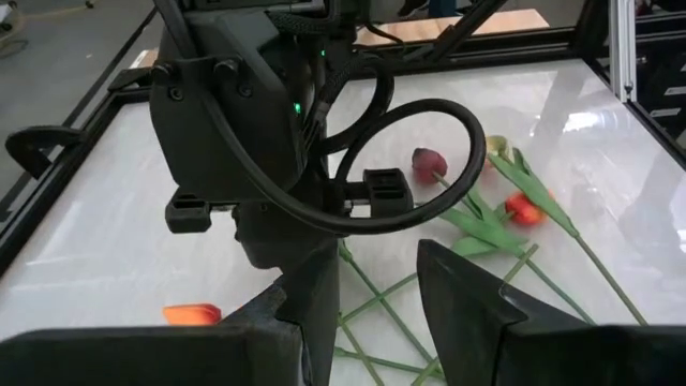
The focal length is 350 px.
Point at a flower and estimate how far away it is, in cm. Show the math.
Pixel: (430, 164)
Endpoints: (429, 149), (429, 184)
Size in the image = 184 − 149 = 35 px
True size ≈ 3.7 cm
Distance = focal length × true size ÷ size in the image = 350 × 3.7 ÷ 35 = 37.0 cm
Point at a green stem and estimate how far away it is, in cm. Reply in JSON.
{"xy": [627, 301], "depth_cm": 27.8}
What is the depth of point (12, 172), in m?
1.812
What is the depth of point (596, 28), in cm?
47.7
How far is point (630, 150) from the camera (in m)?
0.388
